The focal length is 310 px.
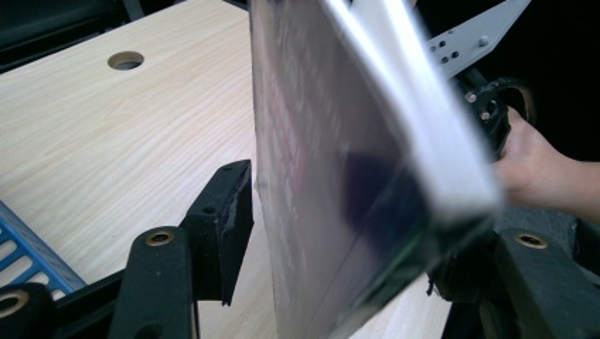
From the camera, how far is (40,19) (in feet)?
2.82

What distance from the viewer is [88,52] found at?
0.46 m

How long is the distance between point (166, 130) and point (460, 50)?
323 mm

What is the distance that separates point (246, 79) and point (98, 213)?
0.26 m

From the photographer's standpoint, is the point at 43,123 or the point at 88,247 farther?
the point at 43,123

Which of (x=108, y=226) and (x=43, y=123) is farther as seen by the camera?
(x=43, y=123)

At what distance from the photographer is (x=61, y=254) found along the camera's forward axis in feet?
0.90

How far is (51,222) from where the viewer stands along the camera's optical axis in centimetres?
29.1

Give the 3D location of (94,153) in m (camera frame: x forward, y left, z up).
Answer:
(0.345, 0.233, 0.019)

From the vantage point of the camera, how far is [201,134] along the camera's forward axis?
0.38 metres

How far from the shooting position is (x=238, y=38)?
0.52 meters

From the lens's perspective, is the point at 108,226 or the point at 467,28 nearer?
the point at 467,28

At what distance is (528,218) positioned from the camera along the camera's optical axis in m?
1.07

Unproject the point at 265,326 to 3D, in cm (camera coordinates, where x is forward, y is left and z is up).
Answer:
(25.5, 2.9, -13.1)

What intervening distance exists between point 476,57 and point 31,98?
0.49 meters

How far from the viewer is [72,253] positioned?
275 millimetres

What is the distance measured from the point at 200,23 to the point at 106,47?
0.515 feet

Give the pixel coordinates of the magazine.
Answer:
(319,175)
